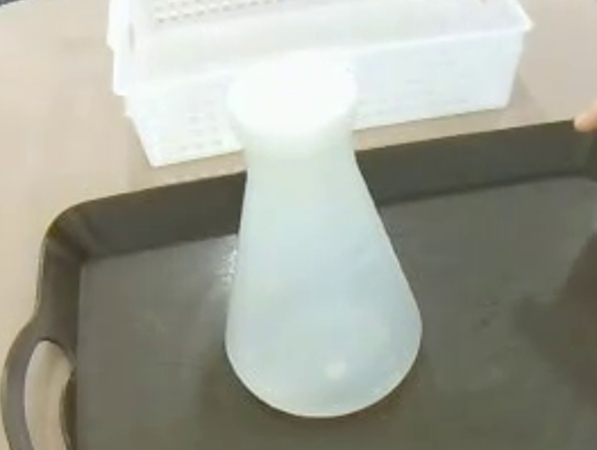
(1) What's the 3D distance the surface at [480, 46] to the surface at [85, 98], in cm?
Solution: Approx. 32.4cm
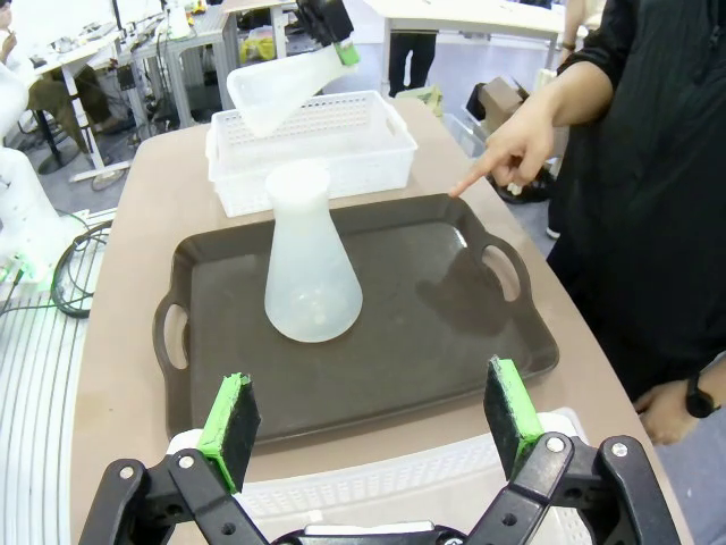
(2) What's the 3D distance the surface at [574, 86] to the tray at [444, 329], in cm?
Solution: Approx. 34.1cm
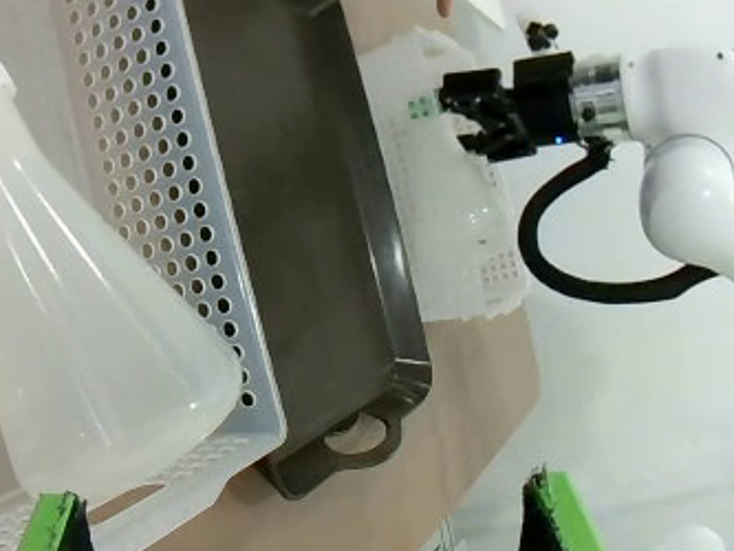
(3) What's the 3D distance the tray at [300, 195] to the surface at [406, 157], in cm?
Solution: Approx. 17.1cm
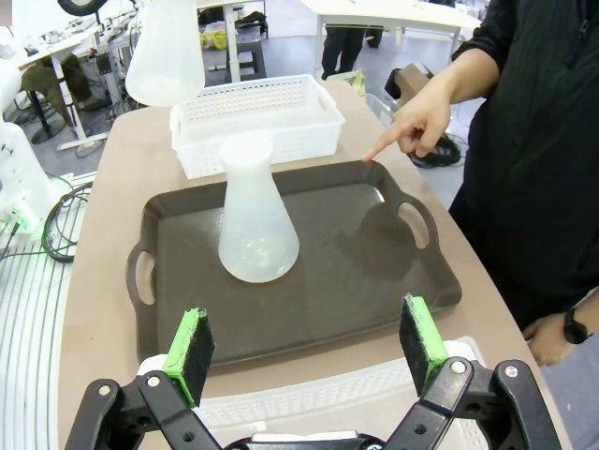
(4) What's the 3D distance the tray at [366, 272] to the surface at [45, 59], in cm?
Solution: Approx. 287.9cm
